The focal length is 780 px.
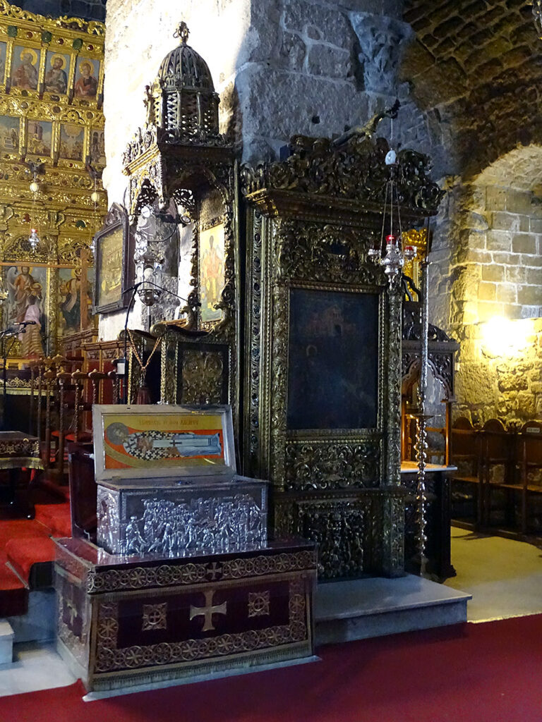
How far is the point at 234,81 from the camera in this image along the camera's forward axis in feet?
14.8

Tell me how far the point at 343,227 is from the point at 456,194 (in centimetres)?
310

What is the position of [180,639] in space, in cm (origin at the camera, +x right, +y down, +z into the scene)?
(-38, 118, 329)

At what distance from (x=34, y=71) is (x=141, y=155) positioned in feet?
23.5

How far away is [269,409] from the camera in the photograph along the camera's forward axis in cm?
415

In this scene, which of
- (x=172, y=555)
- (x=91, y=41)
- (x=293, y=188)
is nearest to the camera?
(x=172, y=555)

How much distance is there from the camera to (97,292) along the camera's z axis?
22.7ft

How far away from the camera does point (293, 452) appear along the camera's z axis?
4234 millimetres

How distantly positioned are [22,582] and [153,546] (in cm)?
85

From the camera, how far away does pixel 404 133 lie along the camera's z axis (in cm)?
694

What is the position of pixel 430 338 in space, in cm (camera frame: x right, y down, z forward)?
(111, -15, 539)

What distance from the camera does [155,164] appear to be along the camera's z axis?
165 inches

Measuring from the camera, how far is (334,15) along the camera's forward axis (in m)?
4.71

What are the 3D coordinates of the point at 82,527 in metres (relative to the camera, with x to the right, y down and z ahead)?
(-0.94, 0.83, 3.87)

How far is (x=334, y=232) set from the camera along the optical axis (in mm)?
4324

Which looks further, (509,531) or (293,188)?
(509,531)

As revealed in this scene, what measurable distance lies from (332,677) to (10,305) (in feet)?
29.2

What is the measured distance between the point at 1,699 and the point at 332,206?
2.84 m

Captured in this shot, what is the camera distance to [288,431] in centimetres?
421

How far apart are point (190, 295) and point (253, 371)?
2.67 feet

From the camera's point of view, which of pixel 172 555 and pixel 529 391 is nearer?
pixel 172 555

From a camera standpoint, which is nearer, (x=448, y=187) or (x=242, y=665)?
(x=242, y=665)

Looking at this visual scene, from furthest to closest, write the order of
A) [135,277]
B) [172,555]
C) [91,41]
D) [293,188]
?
[91,41]
[135,277]
[293,188]
[172,555]
